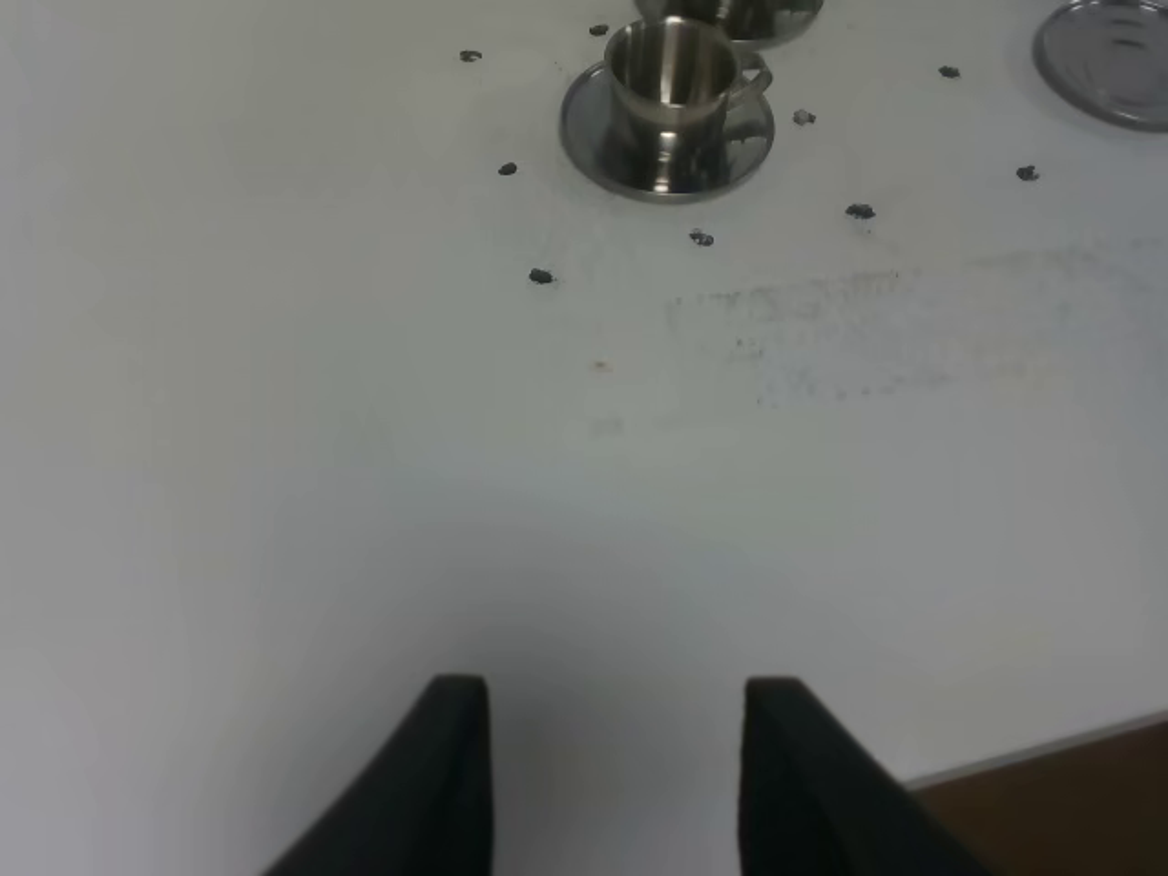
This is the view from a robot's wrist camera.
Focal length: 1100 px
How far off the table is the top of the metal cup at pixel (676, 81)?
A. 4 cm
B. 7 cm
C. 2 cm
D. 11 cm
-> A
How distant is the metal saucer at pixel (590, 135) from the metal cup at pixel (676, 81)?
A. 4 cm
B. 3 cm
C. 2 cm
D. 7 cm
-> A
